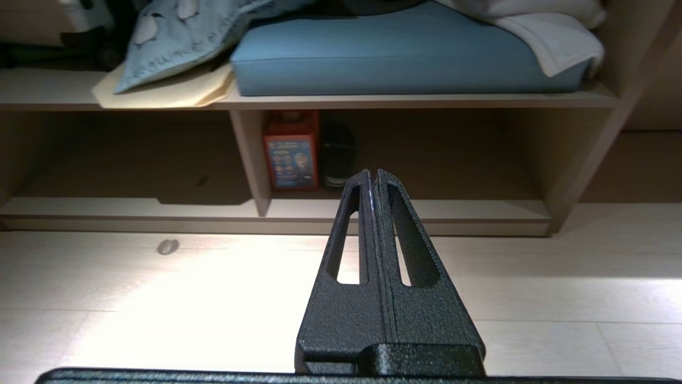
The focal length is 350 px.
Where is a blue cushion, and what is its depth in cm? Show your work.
Pixel: (420, 49)
Edge pixels: (236, 49), (527, 46)
Size in the image = √((527 - 236)² + (49 - 46)²) = 291 px
Physical size ≈ 57.6 cm
Distance from the camera = focal length · physical size / size in the image = 350 · 57.6 / 291 = 69.3 cm
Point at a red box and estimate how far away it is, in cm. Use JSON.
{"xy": [290, 132], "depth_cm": 92.2}
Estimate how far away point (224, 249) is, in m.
0.97
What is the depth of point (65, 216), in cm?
99.7
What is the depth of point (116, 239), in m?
1.01
